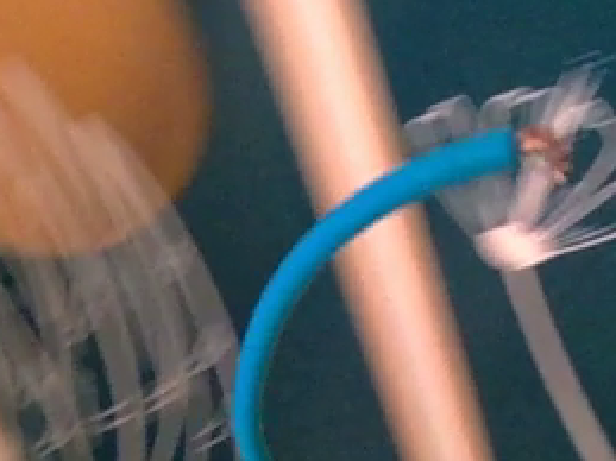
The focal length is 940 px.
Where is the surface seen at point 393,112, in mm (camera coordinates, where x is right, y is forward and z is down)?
(39, 437, -52)

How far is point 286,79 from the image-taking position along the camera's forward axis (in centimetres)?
45.0

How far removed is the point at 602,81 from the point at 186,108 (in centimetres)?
19.9

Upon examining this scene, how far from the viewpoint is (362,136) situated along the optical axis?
1.470ft

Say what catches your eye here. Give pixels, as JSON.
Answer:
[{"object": "thin blue wire", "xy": [248, 398]}]

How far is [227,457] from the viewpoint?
58.2cm

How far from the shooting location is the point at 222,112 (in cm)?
47.1

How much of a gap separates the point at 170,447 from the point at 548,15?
359mm

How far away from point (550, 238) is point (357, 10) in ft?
0.439

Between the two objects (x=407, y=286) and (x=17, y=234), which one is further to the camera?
(x=17, y=234)

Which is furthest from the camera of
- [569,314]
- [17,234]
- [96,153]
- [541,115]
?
[17,234]

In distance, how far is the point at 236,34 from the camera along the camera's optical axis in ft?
1.473

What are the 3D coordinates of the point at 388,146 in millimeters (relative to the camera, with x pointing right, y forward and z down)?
(38, 445, -38)

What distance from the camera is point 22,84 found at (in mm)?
508

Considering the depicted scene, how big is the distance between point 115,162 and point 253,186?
0.079 m

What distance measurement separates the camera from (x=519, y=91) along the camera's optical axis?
0.410m

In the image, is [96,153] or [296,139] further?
[96,153]

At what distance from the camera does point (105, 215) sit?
52.8 centimetres
